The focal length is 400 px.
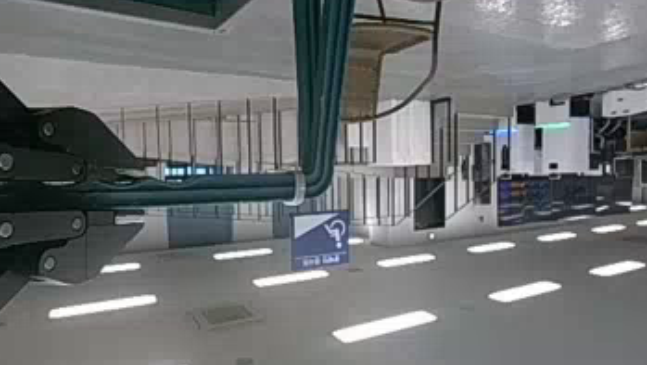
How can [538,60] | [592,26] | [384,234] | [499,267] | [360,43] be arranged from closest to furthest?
[360,43]
[592,26]
[538,60]
[499,267]
[384,234]

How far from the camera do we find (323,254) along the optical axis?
398.8cm

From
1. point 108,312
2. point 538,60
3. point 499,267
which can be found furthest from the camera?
point 499,267

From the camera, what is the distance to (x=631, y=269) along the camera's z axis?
226.55 inches

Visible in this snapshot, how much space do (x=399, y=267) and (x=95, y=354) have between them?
163.27 inches

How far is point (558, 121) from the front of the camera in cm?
549.7

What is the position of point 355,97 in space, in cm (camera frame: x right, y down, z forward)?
(16.2, -44.7, 215.0)

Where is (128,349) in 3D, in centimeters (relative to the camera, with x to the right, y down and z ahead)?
(-189.4, 162.6, 374.2)

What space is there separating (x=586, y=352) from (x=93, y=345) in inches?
181.36

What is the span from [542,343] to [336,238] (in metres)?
2.145

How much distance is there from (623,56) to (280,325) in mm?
4111

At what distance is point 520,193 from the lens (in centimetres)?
881.4

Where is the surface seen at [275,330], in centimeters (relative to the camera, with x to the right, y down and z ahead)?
(-50.9, 155.9, 412.7)

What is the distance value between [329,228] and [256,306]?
5.023 ft

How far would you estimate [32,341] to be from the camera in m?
3.911

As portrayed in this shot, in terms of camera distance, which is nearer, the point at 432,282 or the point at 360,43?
the point at 360,43

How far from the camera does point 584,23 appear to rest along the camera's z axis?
9.316ft

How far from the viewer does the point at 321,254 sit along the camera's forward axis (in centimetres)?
398.2

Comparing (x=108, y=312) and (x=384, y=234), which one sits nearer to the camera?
(x=108, y=312)

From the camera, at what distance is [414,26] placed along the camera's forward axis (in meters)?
1.767

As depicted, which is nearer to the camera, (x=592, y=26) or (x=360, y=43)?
(x=360, y=43)

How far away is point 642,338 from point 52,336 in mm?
5844

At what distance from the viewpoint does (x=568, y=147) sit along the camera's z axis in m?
5.574
